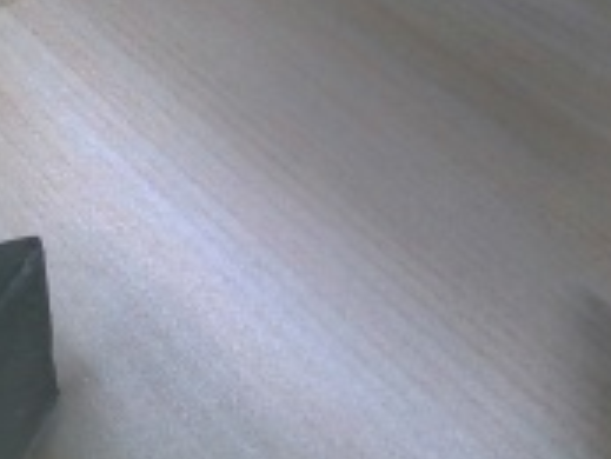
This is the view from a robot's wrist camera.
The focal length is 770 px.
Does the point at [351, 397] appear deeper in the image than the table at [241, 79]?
no
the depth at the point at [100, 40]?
approximately 13.2 centimeters
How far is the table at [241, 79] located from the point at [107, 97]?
approximately 2.2 centimeters
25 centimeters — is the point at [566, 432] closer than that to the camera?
yes
